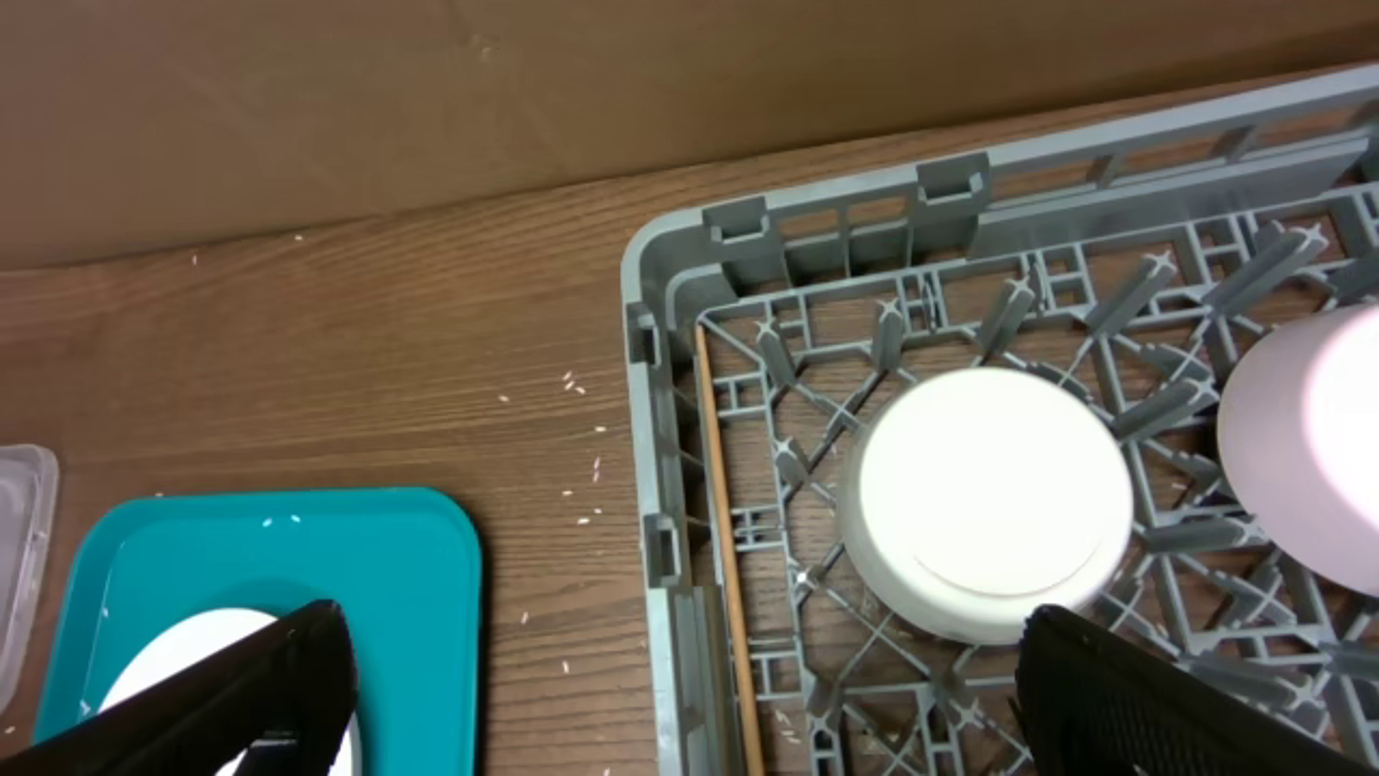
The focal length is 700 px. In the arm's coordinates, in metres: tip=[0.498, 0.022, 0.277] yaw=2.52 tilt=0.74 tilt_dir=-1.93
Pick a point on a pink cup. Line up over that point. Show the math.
Pink cup: at (1315, 442)
Going straight down, the gripper lands at: (807, 601)
Error right in the image ≈ 0.186 m
Error up in the image ≈ 0.058 m
Image right, in the arm's axes = (cos(yaw), sin(yaw)) = (cos(2.52), sin(2.52)) = (-0.813, 0.582)
Image up, in the arm's axes = (-sin(yaw), cos(yaw)) = (-0.582, -0.813)
Move = error right × image right + error up × image up = 0.186 × (-0.813, 0.582) + 0.058 × (-0.582, -0.813) = (-0.185, 0.061) m
New position = tip + move = (0.498, 0.022) + (-0.185, 0.061) = (0.313, 0.083) m
Length of the move = √((-0.185)² + 0.061²) = 0.195 m
Lined up before moving (within 0.02 m)? 0.195 ≥ 0.02, so no
